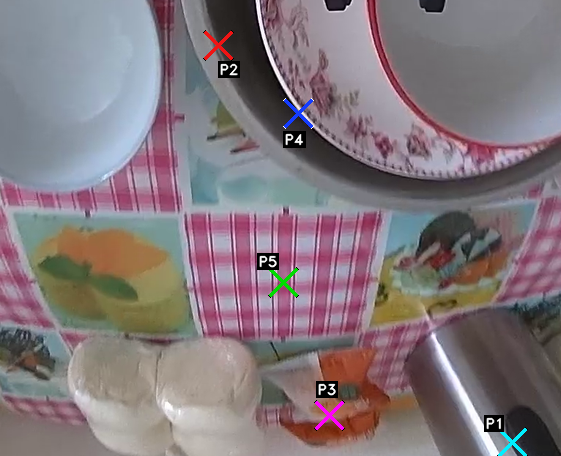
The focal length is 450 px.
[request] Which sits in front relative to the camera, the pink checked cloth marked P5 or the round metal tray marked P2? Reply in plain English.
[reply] Between the pink checked cloth marked P5 and the round metal tray marked P2, the one closer to the camera is the round metal tray.
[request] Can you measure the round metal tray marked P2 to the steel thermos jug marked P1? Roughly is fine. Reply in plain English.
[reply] Going straight from the round metal tray marked P2 to the steel thermos jug marked P1 covers 11 inches.
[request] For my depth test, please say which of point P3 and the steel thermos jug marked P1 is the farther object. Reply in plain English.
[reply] Between point P3 and the steel thermos jug marked P1, the object deeper in the scene is point P3.
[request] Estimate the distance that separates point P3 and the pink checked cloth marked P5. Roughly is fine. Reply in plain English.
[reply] Taking depth into account, point P3 and the pink checked cloth marked P5 are 6 inches apart.
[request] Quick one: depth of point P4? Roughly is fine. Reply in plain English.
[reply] Looking through the camera, point P4 is about 7 inches away.
